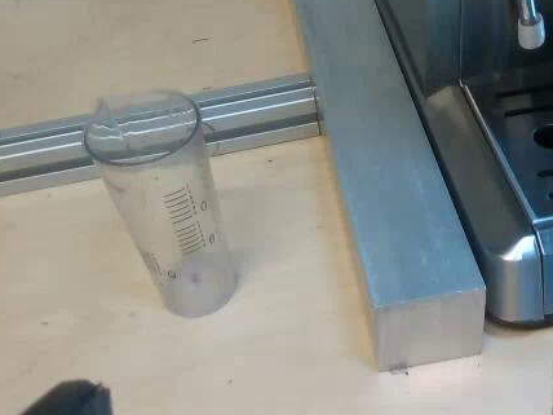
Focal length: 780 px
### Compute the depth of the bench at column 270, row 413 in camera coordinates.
365 millimetres.

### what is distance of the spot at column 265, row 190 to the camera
479 millimetres.

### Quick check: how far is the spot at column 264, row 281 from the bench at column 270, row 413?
83 millimetres.

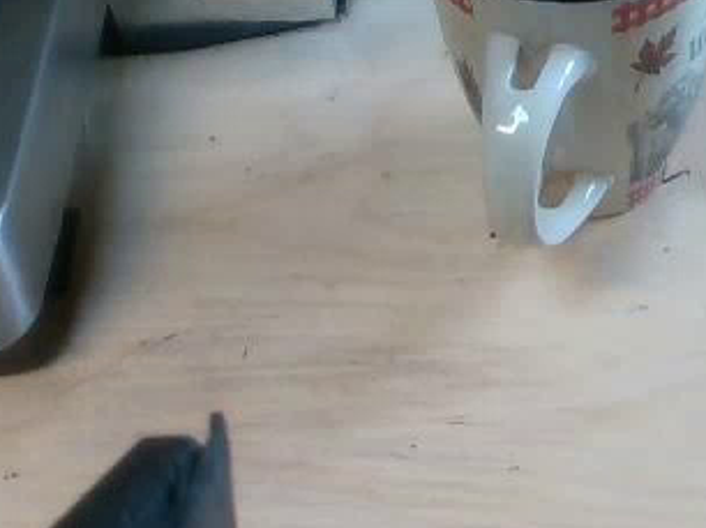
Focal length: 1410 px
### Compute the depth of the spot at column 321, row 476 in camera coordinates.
388 millimetres.

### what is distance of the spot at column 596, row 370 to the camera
394 millimetres.

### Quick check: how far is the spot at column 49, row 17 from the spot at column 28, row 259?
80 millimetres.

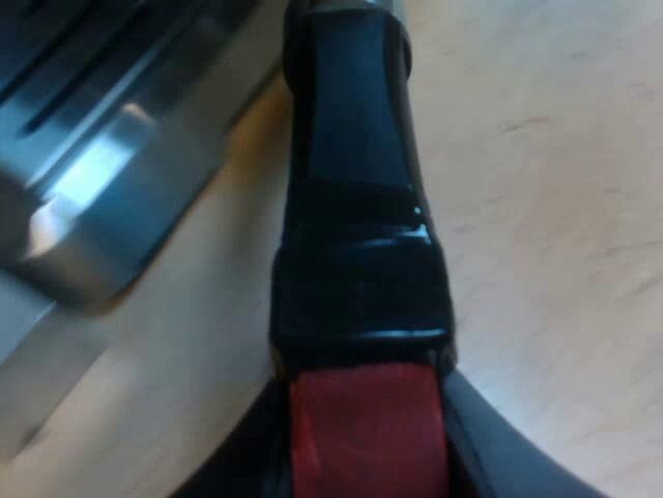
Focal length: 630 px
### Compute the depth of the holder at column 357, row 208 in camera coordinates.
97 millimetres.

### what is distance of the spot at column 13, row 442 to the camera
210 millimetres.

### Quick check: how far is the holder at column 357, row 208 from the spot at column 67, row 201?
133 millimetres.

